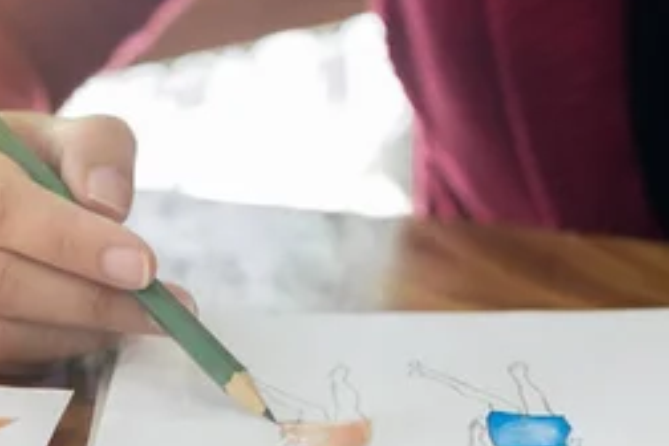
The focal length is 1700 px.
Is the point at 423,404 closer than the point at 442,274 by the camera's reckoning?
Yes

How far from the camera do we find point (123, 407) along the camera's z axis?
58 centimetres

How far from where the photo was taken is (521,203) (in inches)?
41.2

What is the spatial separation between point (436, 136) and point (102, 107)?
0.64m

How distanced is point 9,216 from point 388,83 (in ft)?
4.37

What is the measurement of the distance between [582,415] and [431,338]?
9 centimetres

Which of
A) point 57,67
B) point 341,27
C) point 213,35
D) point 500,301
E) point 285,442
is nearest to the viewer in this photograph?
point 285,442

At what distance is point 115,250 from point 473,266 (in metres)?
0.22

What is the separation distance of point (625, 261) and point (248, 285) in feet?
0.58

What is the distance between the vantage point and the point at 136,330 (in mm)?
635

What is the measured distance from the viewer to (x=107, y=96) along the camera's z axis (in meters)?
1.70

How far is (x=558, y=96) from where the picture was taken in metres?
0.95

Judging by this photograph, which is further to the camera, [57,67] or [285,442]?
[57,67]

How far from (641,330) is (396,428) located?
0.15m

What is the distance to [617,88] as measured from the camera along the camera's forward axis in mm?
943

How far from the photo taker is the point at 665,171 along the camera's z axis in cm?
101

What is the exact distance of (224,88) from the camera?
5.86 ft

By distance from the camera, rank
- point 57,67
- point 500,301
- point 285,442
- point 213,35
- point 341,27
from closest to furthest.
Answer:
1. point 285,442
2. point 500,301
3. point 57,67
4. point 213,35
5. point 341,27

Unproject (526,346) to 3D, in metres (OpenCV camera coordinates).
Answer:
(0.07, 0.05, 0.65)

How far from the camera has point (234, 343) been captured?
2.13ft

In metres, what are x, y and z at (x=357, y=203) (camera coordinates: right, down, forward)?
(0.02, -0.02, 1.87)

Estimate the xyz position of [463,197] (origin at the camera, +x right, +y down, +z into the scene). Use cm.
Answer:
(8, -2, 111)

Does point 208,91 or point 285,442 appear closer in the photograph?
point 285,442
